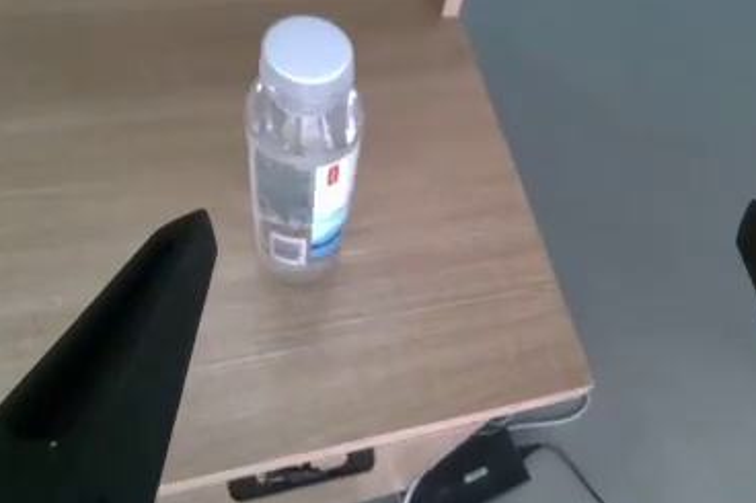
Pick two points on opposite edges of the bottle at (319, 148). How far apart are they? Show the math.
True size ≈ 5.3 cm
Edges: (249, 148), (358, 148)
Size in the image = 358 - 249 = 109 px
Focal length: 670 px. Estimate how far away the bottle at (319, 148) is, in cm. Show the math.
Depth = focal length × true size / size in the image = 670 × 5.3 / 109 = 32.6 cm
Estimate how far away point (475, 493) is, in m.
1.130
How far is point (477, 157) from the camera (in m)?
0.522
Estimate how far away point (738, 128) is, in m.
1.633
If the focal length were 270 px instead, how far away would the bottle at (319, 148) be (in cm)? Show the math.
Depth = focal length × true size / size in the image = 270 × 5.3 / 109 = 13.1 cm
